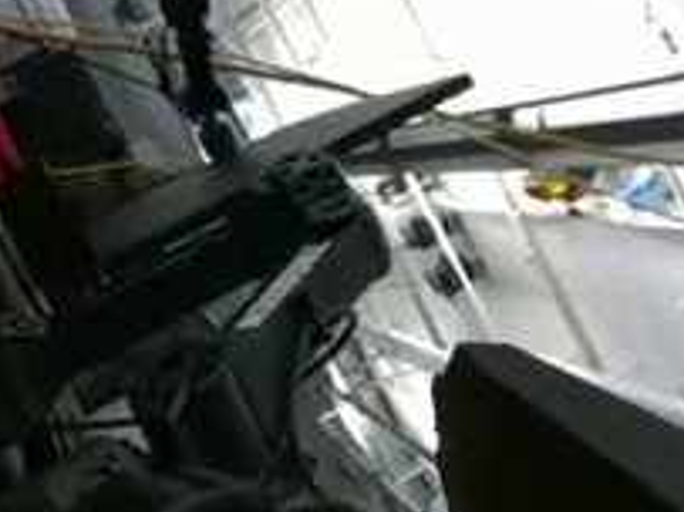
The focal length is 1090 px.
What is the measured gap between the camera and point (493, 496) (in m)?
0.098

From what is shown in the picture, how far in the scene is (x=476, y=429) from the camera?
0.101 m

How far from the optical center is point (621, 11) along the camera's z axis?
350.7cm

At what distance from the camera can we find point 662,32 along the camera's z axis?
341.3 centimetres

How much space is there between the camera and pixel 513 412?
0.094 m

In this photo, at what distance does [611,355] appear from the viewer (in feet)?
15.336

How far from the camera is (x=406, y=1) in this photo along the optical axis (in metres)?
4.491

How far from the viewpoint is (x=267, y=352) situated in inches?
20.36

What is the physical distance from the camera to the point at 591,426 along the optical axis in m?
0.090
